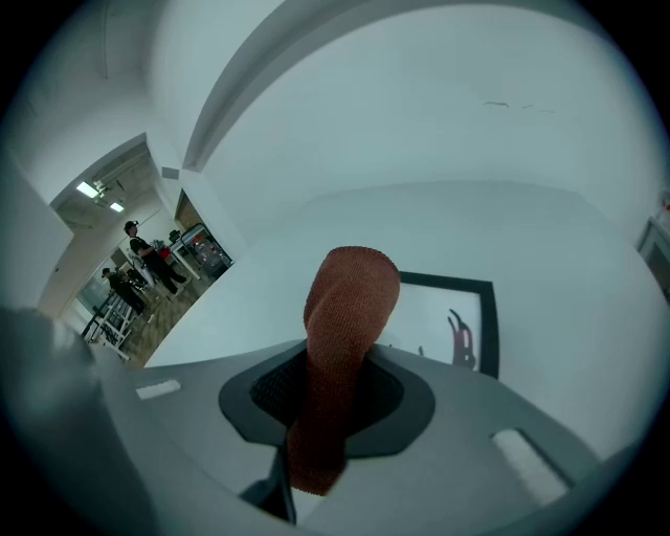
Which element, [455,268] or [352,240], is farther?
[352,240]

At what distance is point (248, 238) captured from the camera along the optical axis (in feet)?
5.153

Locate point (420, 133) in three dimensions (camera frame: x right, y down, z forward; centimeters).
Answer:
(26.3, -39.9, 36.7)

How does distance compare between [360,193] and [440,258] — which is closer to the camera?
[440,258]

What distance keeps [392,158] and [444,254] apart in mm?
445

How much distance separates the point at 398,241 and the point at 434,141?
0.406m

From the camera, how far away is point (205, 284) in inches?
81.34

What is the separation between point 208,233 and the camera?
7.061ft

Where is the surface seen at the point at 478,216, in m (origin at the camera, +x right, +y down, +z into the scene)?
(0.273, -0.089, 0.230)

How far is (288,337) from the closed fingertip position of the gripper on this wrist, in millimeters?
97

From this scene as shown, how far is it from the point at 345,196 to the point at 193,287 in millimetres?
3044

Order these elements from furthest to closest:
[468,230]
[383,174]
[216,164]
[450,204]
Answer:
[216,164] → [383,174] → [450,204] → [468,230]

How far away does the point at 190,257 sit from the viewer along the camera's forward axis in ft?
6.991

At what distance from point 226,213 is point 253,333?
174.7 centimetres

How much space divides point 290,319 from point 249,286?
0.477 feet

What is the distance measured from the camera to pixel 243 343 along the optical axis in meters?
0.191

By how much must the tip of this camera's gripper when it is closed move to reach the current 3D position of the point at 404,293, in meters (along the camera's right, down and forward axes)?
(0.088, -0.018, 0.066)

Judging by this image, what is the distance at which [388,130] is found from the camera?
16.03 inches

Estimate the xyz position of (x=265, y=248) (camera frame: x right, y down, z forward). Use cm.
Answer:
(-18.4, -3.9, 39.9)

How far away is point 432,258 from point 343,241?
0.161 meters

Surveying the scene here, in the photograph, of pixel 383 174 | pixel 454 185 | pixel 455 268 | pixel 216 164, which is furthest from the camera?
pixel 216 164

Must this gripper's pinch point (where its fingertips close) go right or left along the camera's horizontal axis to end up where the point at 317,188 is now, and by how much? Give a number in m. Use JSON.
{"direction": "left", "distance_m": 0.074}

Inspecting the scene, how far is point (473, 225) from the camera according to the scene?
217mm

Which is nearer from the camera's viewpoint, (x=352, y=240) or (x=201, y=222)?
(x=352, y=240)

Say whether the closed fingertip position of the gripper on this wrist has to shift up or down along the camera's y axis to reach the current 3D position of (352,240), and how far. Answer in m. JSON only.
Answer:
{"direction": "up", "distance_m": 0.097}

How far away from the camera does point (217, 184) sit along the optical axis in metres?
1.180

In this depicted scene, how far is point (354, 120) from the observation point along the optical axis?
1.422 feet
